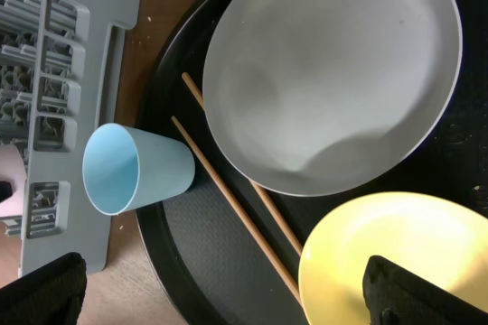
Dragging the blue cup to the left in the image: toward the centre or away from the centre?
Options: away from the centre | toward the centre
away from the centre
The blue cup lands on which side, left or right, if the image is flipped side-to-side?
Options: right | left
right
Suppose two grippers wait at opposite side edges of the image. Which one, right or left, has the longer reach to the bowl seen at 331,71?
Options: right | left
left
